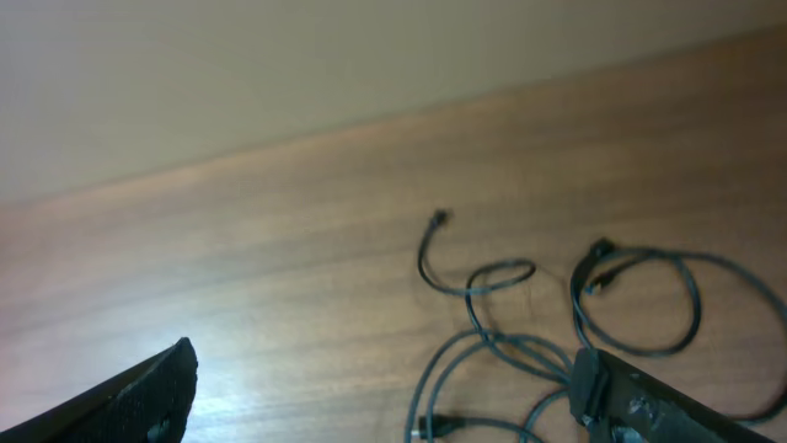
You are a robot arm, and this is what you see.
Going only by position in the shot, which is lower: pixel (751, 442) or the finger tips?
pixel (751, 442)
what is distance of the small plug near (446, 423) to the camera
37.2 centimeters
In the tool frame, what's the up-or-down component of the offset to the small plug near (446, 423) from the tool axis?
down: 25.7 centimeters
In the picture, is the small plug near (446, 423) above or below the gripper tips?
below
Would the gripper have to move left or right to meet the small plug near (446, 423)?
right
